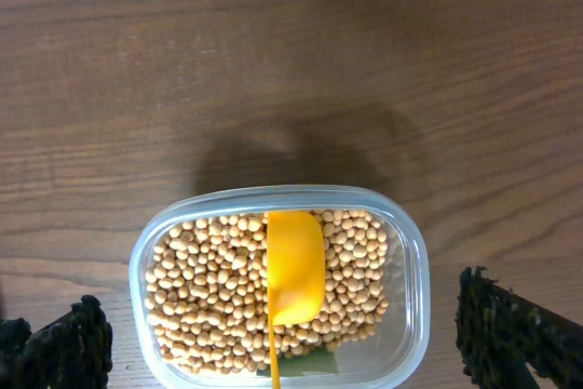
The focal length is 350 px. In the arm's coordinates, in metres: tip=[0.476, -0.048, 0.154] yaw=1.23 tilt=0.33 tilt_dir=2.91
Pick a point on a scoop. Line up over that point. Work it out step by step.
Scoop: pixel (296, 270)
Where the gripper would land: (277, 237)
Gap right in the picture ~ 0.011 m
Gap up in the picture ~ -0.018 m
Picture right, in the arm's axes = (cos(yaw), sin(yaw)) = (cos(1.23), sin(1.23)) = (0.334, 0.942)
Picture up, in the arm's axes = (-sin(yaw), cos(yaw)) = (-0.942, 0.334)
Move = gap right * picture right + gap up * picture up = 0.011 * (0.334, 0.942) + (-0.018) * (-0.942, 0.334) = (0.021, 0.004) m
New position = tip + move = (0.476, -0.048) + (0.021, 0.004) = (0.497, -0.044) m
Length of the move = sqrt(0.021**2 + 0.004**2) = 0.021 m
Lined up before the move (within 0.02 m)? 0.021 >= 0.02, so no
